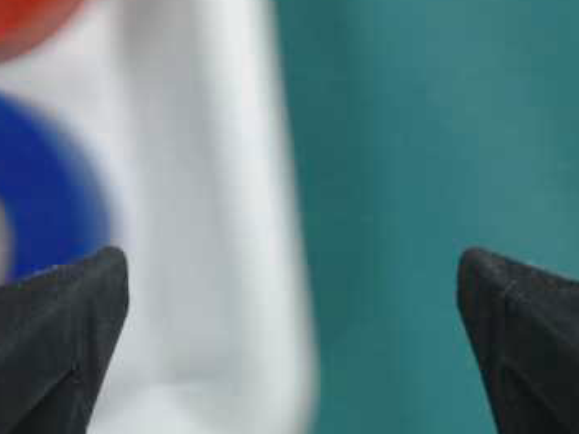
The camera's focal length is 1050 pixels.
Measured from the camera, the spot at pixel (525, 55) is 0.220m away.
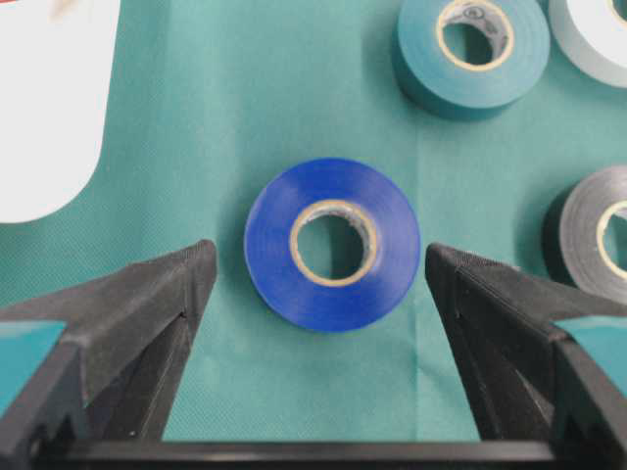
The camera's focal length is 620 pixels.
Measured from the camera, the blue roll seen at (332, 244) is 0.276m away.
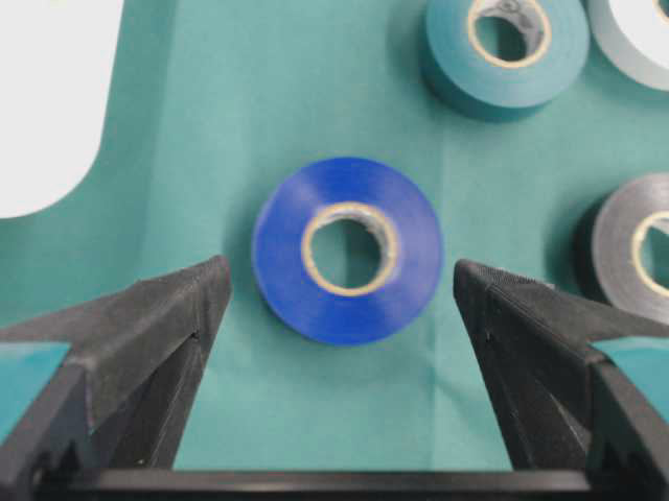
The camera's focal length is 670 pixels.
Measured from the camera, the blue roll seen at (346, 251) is 0.273m away.
